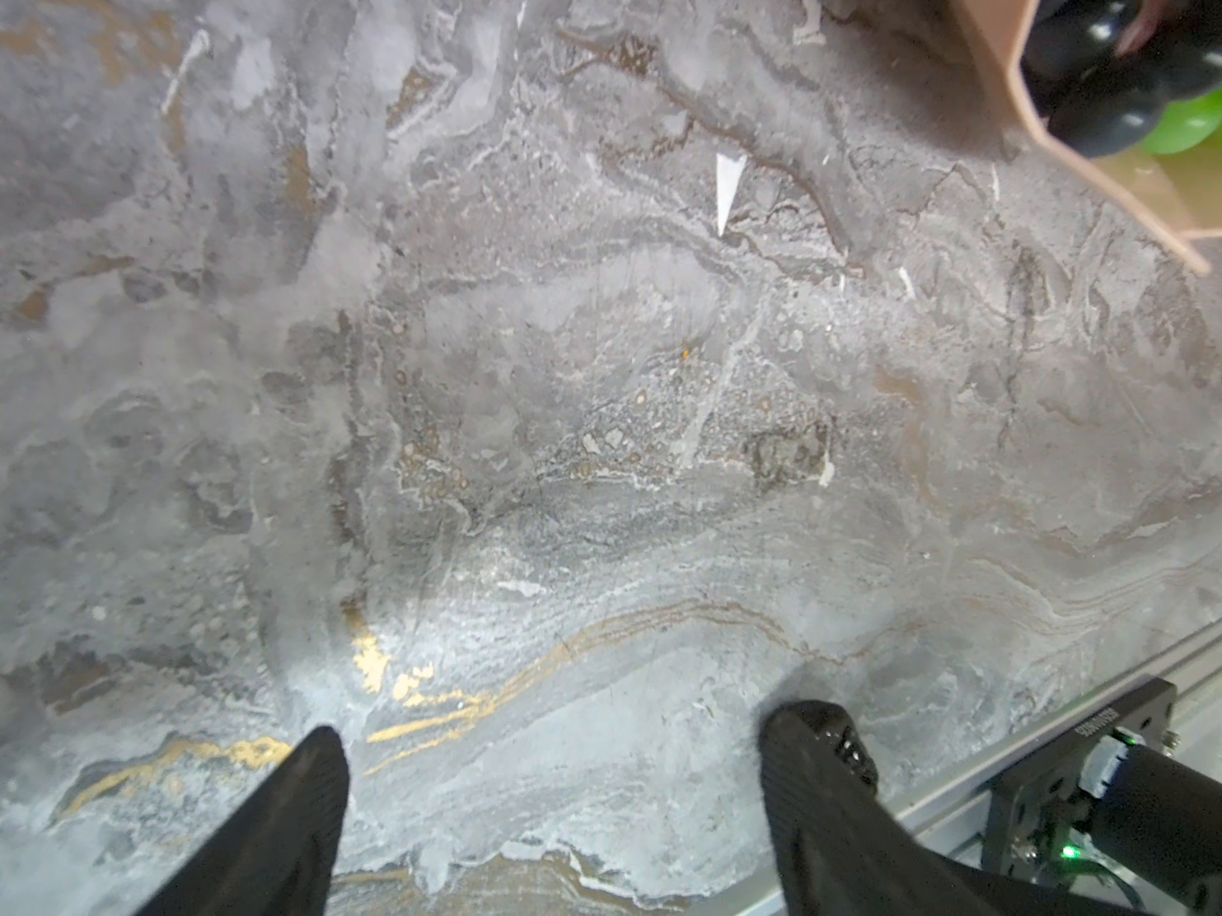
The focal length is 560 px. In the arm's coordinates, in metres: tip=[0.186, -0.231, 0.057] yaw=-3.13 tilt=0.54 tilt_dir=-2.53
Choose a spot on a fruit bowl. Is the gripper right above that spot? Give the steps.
Fruit bowl: pixel (1198, 193)
Where the gripper would land: (462, 627)
Error right in the picture ≈ 0.199 m
Error up in the picture ≈ 0.102 m
Picture right, in the arm's axes = (cos(yaw), sin(yaw)) = (cos(-3.13), sin(-3.13)) = (-1.000, -0.012)
Picture up, in the arm's axes = (-sin(yaw), cos(yaw)) = (0.012, -1.000)
Move = error right * picture right + error up * picture up = 0.199 * (-1.000, -0.012) + 0.102 * (0.012, -1.000) = (-0.198, -0.104) m
Goal = tip + move = (0.186, -0.231) + (-0.198, -0.104) = (-0.012, -0.335) m
Length of the move = sqrt((-0.198)^2 + (-0.104)^2) = 0.224 m
Lined up (within 0.02 m)? 0.224 >= 0.02, so no
